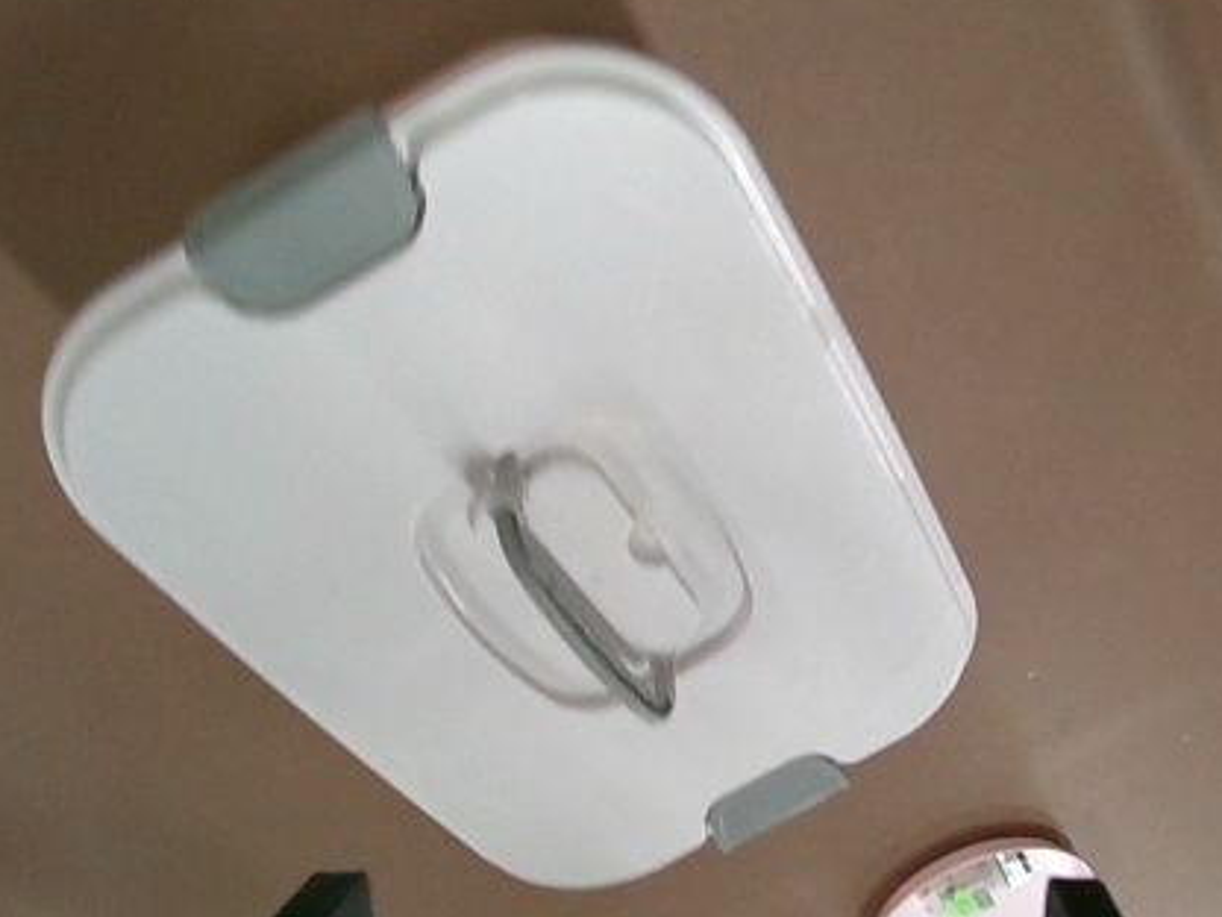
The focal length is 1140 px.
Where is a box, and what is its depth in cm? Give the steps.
Pixel: (304, 468)
Endpoints: (236, 651), (838, 320)
Apparent size = sqrt((838 - 236)^2 + (651 - 320)^2) = 687 px
Real size ≈ 23.7 cm
Distance from the camera = focal length * real size / apparent size = 1140 * 23.7 / 687 = 39.3 cm
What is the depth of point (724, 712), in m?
0.466
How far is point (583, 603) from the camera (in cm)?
40.7
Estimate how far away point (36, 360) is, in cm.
46.6
